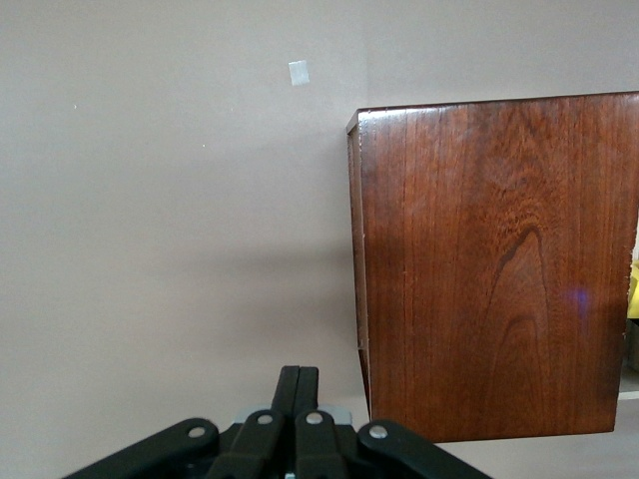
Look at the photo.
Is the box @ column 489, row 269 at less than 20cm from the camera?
no
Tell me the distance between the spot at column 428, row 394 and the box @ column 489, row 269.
14.1cm
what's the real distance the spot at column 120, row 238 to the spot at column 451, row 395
49.6cm
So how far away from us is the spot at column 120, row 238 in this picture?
57.2cm
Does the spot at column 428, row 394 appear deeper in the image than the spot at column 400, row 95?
no
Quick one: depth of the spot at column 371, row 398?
39.4cm
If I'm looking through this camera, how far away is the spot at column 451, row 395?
39.4cm
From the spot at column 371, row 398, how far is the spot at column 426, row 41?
45.5cm
